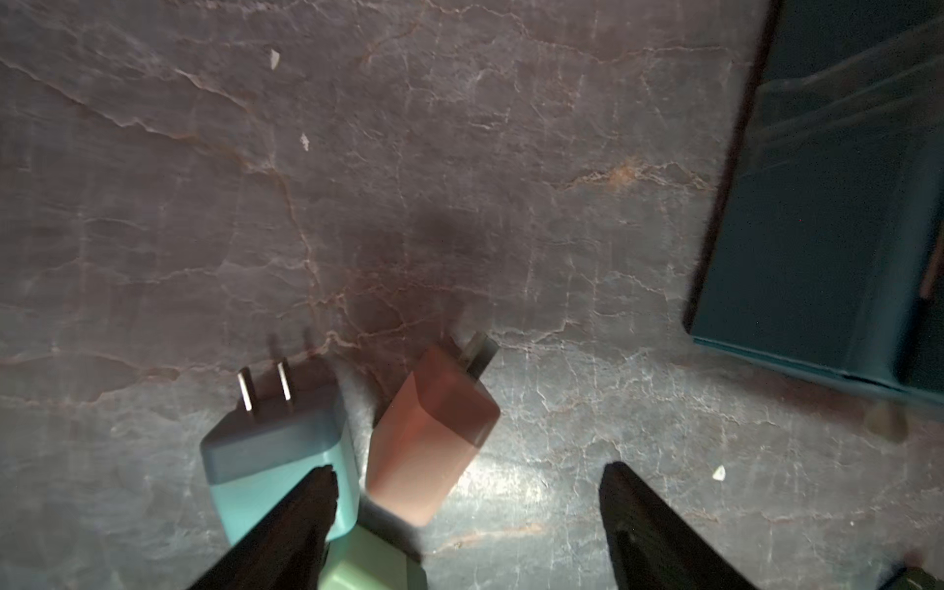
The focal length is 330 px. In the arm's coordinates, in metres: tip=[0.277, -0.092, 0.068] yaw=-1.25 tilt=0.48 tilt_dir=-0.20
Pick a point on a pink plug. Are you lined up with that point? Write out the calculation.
Pink plug: pixel (431, 434)
Where the gripper would land: (457, 453)
Error right in the image ~ -0.008 m
Error up in the image ~ 0.007 m
Image right, in the arm's axes = (cos(yaw), sin(yaw)) = (cos(-1.25), sin(-1.25)) = (0.315, -0.949)
Image up, in the arm's axes = (-sin(yaw), cos(yaw)) = (0.949, 0.315)
Move = error right * image right + error up * image up = -0.008 * (0.315, -0.949) + 0.007 * (0.949, 0.315) = (0.004, 0.010) m
Goal = tip + move = (0.277, -0.092) + (0.004, 0.010) = (0.281, -0.082) m
Length of the move = sqrt(0.004**2 + 0.010**2) = 0.011 m
Lined up (within 0.02 m)? 0.011 < 0.02, so yes
